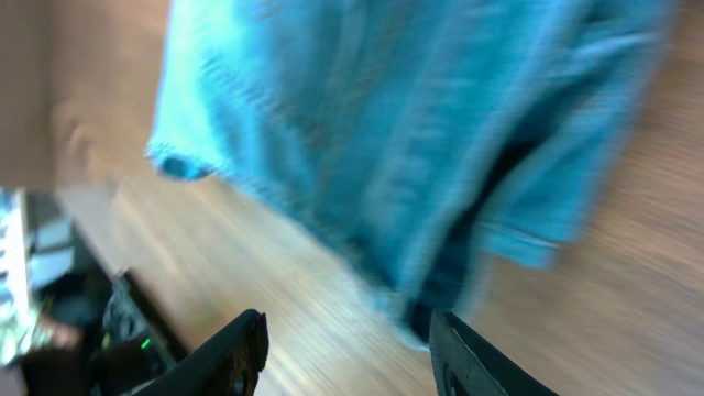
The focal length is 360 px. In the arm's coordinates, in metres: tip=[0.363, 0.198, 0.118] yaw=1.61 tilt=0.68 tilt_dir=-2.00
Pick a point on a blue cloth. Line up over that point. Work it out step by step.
Blue cloth: pixel (416, 120)
Spot straight below the gripper: (481, 237)
Offset right in the picture ≈ -0.038 m
Offset up in the picture ≈ 0.063 m
Picture right, in the arm's axes = (cos(yaw), sin(yaw)) = (cos(1.61), sin(1.61)) = (-0.039, 0.999)
Picture up, in the arm's axes = (-sin(yaw), cos(yaw)) = (-0.999, -0.039)
Move = offset right × picture right + offset up × picture up = -0.038 × (-0.039, 0.999) + 0.063 × (-0.999, -0.039) = (-0.061, -0.040) m
Target = tip + move = (0.363, 0.198) + (-0.061, -0.040) = (0.302, 0.158) m
Length of the move = √((-0.061)² + (-0.040)²) = 0.073 m
Lined up before moving (within 0.02 m)? 0.073 ≥ 0.02, so no
